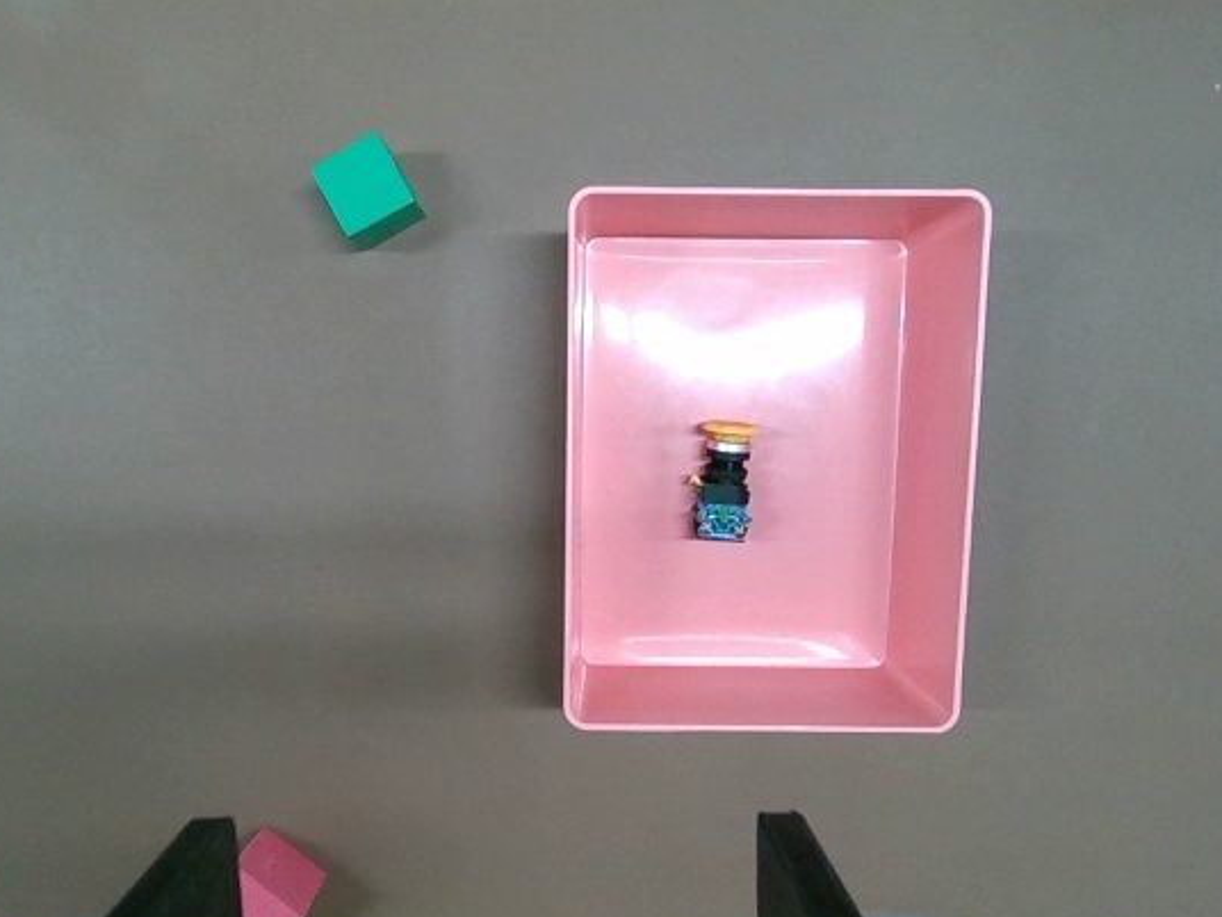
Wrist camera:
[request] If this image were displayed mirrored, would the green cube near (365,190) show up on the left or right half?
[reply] right
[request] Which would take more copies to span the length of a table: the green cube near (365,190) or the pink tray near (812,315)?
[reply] the green cube
